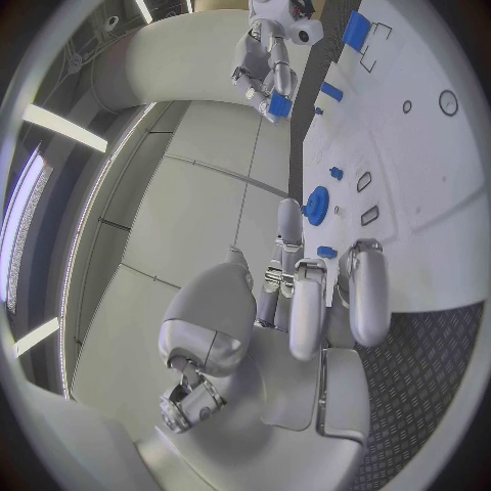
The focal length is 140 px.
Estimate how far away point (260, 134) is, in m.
1.283
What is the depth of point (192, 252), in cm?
108.8
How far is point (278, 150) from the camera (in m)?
1.279
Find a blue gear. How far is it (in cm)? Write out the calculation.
Position in the image: (317, 204)
Edges: (308, 220), (327, 191)
Span in pixels = √((327 - 308)² + (220 - 191)²) = 35 px
True span ≈ 4.5 cm
Distance from the camera = focal length × true span / span in pixels = 140 × 4.5 / 35 = 18.0 cm
